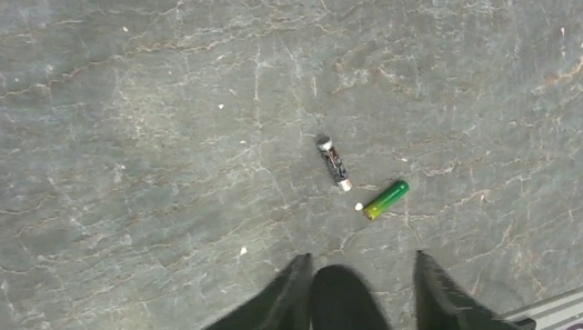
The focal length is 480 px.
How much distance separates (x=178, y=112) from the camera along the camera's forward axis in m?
0.28

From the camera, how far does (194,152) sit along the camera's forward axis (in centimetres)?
29.4

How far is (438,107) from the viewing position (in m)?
0.39

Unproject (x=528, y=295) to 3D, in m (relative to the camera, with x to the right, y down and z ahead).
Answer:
(0.298, 0.163, 0.555)

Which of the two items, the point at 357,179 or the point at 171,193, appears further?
the point at 357,179

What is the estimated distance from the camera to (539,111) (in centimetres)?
46.7

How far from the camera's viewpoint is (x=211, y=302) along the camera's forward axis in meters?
0.32

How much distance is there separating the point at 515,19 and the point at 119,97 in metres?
0.34

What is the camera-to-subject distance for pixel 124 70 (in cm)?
26.5

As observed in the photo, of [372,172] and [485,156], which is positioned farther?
[485,156]

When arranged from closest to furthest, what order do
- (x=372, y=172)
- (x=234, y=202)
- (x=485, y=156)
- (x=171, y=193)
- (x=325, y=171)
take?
(x=171, y=193) → (x=234, y=202) → (x=325, y=171) → (x=372, y=172) → (x=485, y=156)

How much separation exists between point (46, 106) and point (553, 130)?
1.538 ft

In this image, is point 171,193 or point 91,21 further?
point 171,193

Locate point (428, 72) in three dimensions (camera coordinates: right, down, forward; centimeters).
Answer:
(10.8, -7.3, 37.4)

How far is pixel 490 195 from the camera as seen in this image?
459mm

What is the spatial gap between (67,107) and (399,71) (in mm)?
219

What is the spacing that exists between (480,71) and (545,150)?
6.19 inches

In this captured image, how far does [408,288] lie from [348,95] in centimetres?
19.7

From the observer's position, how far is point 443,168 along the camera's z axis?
410 millimetres

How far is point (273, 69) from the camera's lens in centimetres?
30.6

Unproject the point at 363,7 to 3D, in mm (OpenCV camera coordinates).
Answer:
(50, -106, 328)

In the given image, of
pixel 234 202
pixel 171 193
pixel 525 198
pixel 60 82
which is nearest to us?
pixel 60 82

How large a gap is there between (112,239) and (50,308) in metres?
0.05
